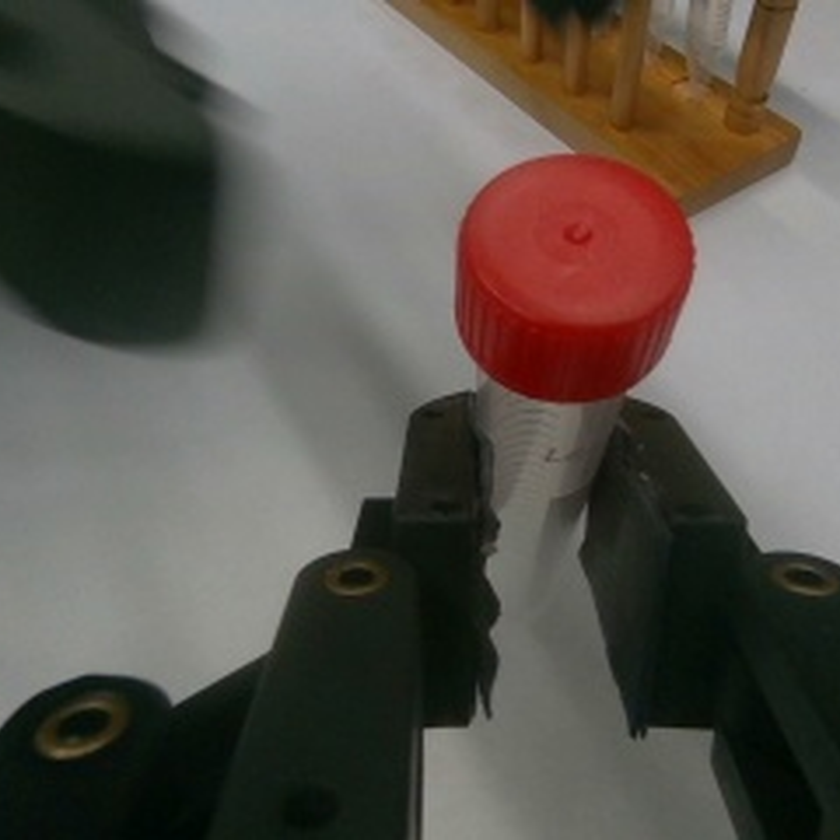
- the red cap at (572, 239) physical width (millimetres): 18
